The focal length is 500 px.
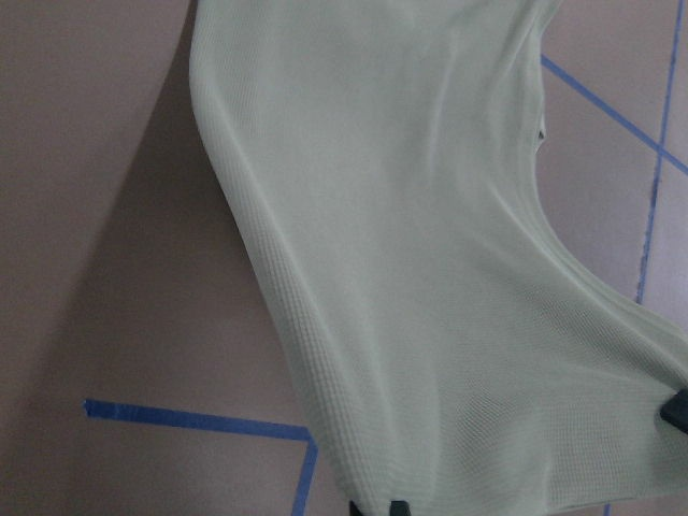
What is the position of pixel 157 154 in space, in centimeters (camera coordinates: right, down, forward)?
(-11.7, -6.7, 31.2)

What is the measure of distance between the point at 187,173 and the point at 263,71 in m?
0.091

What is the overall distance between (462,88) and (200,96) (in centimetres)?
23.4

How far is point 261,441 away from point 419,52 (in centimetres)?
32.8

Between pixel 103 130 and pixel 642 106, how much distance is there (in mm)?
605

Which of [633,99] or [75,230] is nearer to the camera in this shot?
[75,230]

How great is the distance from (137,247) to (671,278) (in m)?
0.636

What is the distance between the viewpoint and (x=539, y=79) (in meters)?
0.487

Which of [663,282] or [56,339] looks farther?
[663,282]

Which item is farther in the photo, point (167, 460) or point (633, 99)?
point (633, 99)

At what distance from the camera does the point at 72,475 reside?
28.5 centimetres

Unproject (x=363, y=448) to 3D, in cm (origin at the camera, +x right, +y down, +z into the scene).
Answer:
(0.7, 6.8, 18.1)

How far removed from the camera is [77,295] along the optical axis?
11.33 inches

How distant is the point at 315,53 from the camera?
367 mm

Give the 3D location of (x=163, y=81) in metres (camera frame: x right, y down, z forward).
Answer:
(-0.114, -0.113, 0.315)

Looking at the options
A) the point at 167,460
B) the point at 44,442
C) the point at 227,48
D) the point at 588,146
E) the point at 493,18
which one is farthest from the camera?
the point at 588,146

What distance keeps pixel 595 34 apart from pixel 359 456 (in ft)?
1.873

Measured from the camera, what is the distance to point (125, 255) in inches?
11.87

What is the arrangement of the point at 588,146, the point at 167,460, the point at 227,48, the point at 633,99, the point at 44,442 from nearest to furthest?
the point at 44,442, the point at 167,460, the point at 227,48, the point at 588,146, the point at 633,99

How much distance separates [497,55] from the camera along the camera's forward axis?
0.463 metres

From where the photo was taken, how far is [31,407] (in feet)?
0.902

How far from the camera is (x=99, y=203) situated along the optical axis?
29.5 centimetres

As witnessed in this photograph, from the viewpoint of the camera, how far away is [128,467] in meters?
0.300
